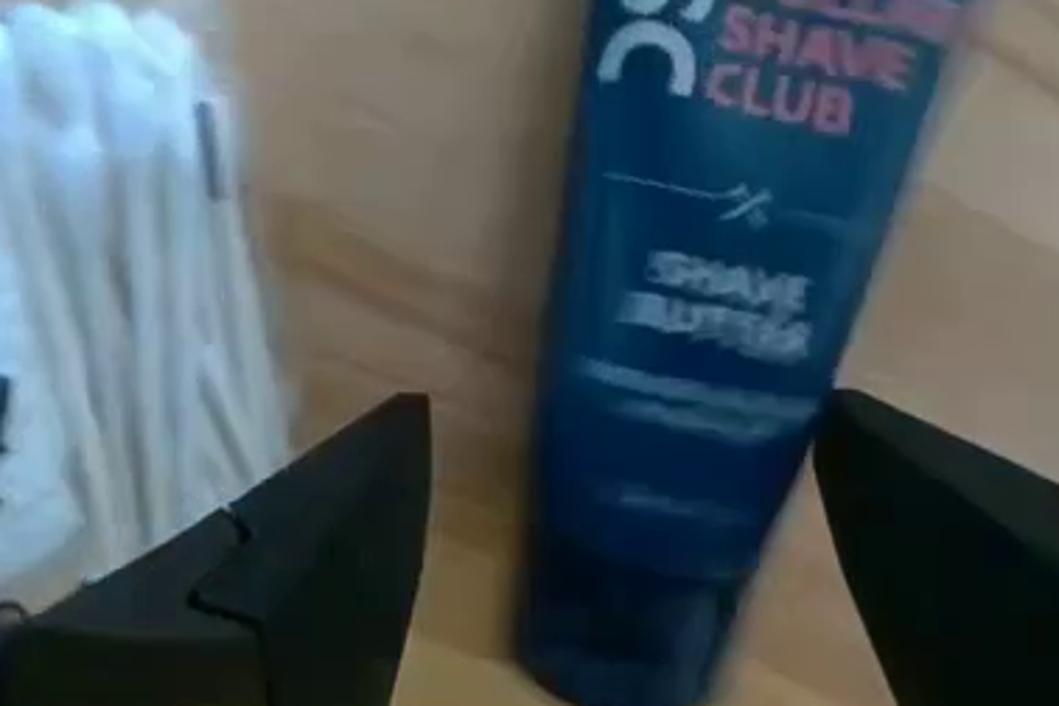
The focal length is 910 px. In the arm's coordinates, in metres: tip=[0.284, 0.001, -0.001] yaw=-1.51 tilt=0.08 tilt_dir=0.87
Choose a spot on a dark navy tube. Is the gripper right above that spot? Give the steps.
Dark navy tube: at (760, 239)
Going straight down, the gripper lands at: (641, 421)
Offset right in the picture ≈ 0.010 m
Offset up in the picture ≈ 0.026 m
Picture right, in the arm's axes = (cos(yaw), sin(yaw)) = (cos(-1.51), sin(-1.51)) = (0.061, -0.998)
Picture up, in the arm's axes = (-sin(yaw), cos(yaw)) = (0.998, 0.061)
Move = offset right × picture right + offset up × picture up = 0.010 × (0.061, -0.998) + 0.026 × (0.998, 0.061) = (0.027, -0.008) m
Goal = tip + move = (0.284, 0.001) + (0.027, -0.008) = (0.311, -0.007) m
Length of the move = √(0.027² + (-0.008)²) = 0.028 m
Lined up (within 0.02 m)? 0.028 ≥ 0.02, so no
